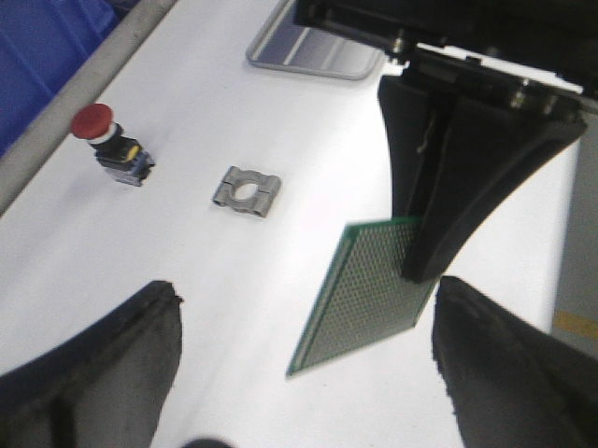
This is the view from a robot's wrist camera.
Depth to the surface at [541, 343], please. 0.080 metres.
Is the surface at [24, 91] less than 0.66 metres from the camera? Yes.
The surface at [473, 228] is how far from the camera? 0.164 metres.
Please tell me the depth of the surface at [297, 287] as seen from the camera. 0.344 metres.
Could you work out the distance between the surface at [296, 218] and the surface at [473, 228]? 0.223 metres.
I want to know how far the surface at [296, 218] is from the camera. 0.378 metres.
